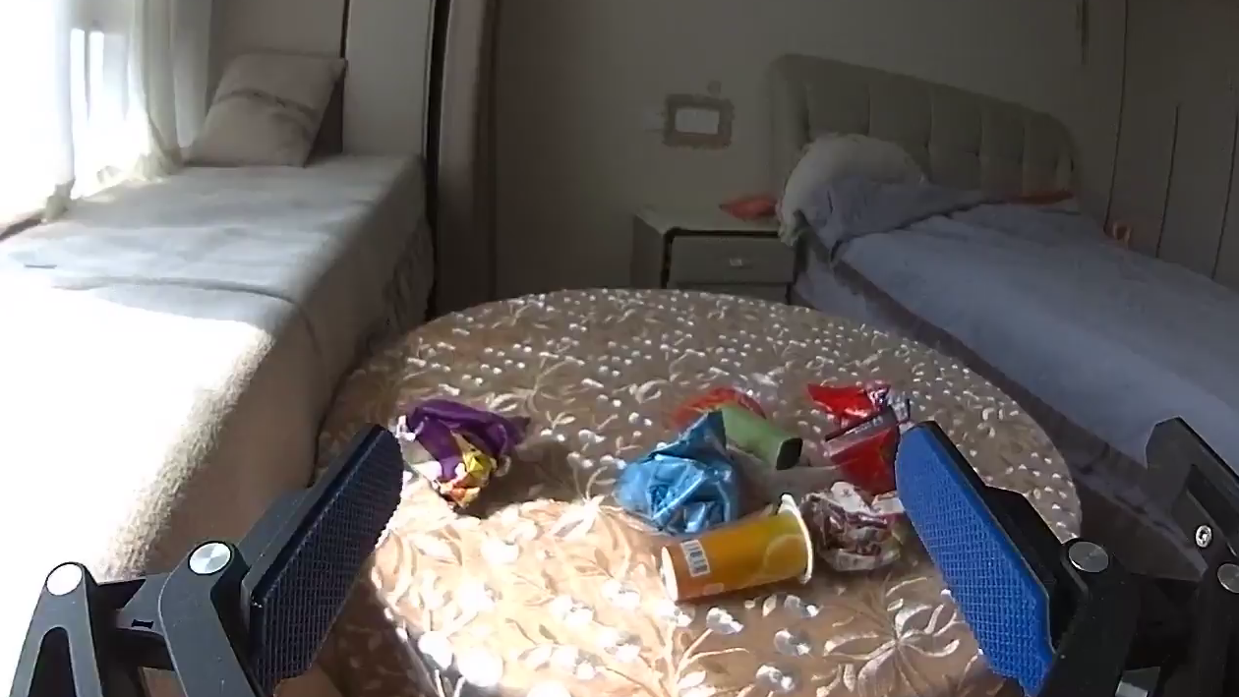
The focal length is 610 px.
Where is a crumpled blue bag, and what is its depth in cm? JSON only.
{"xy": [679, 483], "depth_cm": 39.0}
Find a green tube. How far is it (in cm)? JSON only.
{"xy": [755, 437], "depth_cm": 42.9}
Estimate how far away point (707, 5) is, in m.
2.076
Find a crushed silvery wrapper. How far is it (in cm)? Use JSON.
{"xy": [851, 522], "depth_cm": 36.2}
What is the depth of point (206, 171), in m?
1.141
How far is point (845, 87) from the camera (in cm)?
222.5
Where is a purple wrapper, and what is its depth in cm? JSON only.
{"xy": [462, 445], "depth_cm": 42.7}
